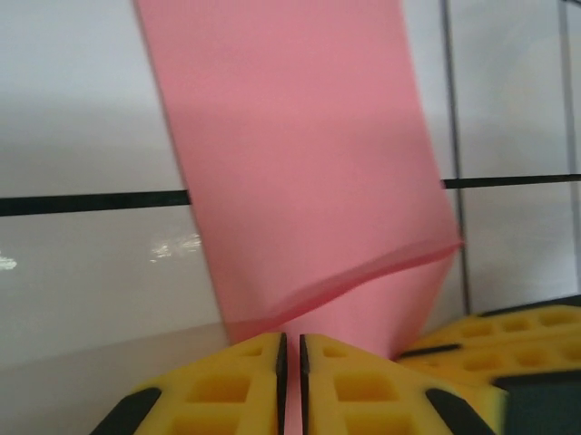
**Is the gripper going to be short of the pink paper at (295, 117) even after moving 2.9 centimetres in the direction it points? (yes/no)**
Yes.

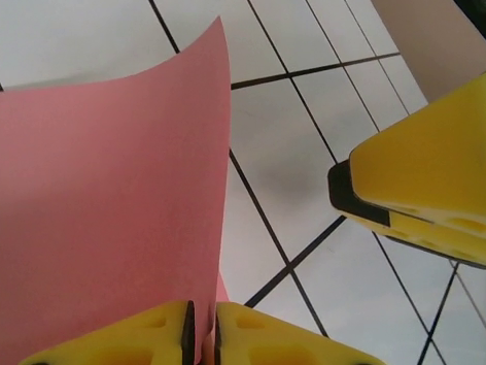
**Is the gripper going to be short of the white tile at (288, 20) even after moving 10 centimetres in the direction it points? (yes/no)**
Yes.

